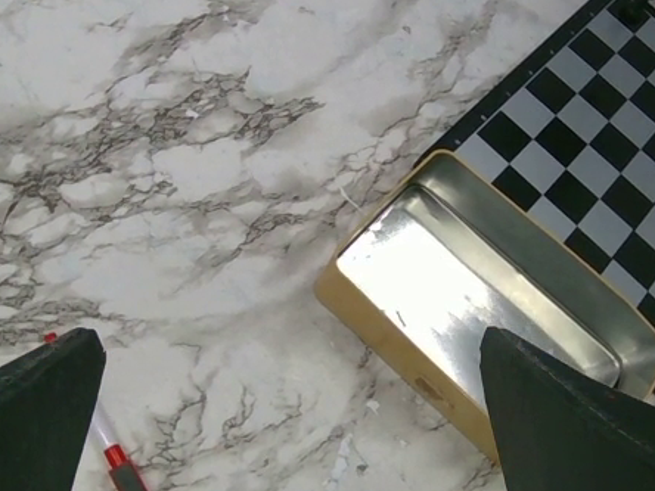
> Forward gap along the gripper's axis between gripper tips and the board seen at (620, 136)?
Close to 29.6 centimeters.
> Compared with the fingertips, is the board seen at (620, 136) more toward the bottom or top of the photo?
The board seen at (620, 136) is nearer the top of the photo than the fingertips.
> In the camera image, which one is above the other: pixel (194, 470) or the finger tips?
In the camera image, the finger tips are above pixel (194, 470).
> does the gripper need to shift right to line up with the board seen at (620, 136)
yes
